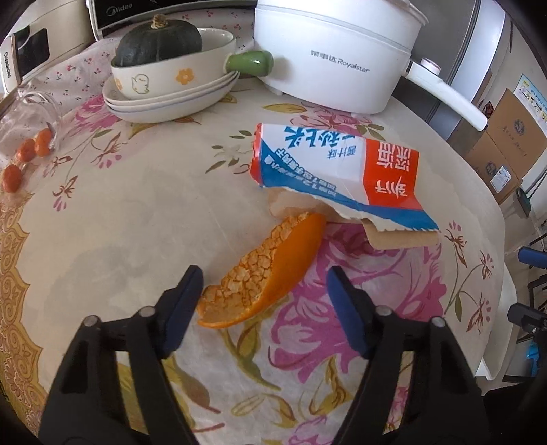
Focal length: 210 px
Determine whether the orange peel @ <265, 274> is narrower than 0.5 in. no
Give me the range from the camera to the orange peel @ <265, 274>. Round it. approx. 11 cm
